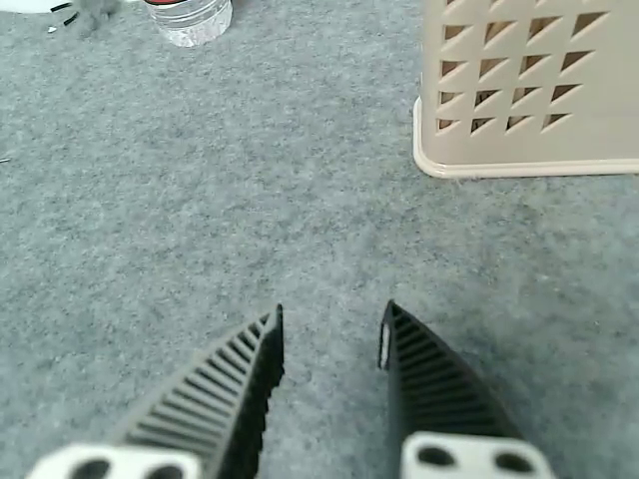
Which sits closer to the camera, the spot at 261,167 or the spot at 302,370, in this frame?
The spot at 302,370 sits closer.

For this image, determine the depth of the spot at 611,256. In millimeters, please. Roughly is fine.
190 millimetres or so.

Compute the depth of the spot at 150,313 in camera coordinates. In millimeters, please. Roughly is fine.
Roughly 205 millimetres from the viewpoint.

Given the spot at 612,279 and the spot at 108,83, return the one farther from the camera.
Farther: the spot at 108,83

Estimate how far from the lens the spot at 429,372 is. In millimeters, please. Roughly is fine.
101 millimetres from the camera.

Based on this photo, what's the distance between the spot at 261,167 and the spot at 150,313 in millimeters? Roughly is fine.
I get 91 millimetres.

